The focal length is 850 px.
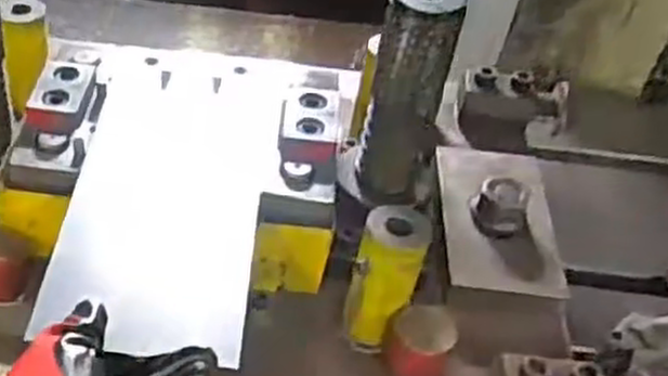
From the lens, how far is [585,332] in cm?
88.8

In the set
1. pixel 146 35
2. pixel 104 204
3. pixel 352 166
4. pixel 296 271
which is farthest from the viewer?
pixel 146 35

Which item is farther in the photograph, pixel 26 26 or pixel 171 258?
pixel 26 26

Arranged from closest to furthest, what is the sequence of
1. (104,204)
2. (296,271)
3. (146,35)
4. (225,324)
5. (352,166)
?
1. (225,324)
2. (104,204)
3. (296,271)
4. (352,166)
5. (146,35)

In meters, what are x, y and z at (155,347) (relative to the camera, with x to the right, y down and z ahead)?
(-0.100, 0.089, 0.467)

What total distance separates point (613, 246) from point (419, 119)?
1.961 feet

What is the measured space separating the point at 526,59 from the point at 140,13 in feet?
2.346

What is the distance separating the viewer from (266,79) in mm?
661

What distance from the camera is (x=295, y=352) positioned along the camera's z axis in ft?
1.937

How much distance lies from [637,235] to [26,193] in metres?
0.789

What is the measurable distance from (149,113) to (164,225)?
0.356ft

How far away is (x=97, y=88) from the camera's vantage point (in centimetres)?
61.6

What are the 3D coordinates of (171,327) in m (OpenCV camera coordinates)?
(-0.093, 0.080, 0.478)

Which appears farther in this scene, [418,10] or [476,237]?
[476,237]

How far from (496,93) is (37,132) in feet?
1.338

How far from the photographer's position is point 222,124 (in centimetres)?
61.2

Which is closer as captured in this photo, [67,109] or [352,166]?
[67,109]

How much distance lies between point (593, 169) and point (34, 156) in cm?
75.7

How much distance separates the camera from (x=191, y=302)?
495 millimetres

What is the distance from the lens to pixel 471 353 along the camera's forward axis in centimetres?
62.5

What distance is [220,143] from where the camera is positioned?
59.9 centimetres

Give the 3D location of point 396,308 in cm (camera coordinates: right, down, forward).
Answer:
(3.9, 7.9, 57.4)

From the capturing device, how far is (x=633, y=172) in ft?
3.635
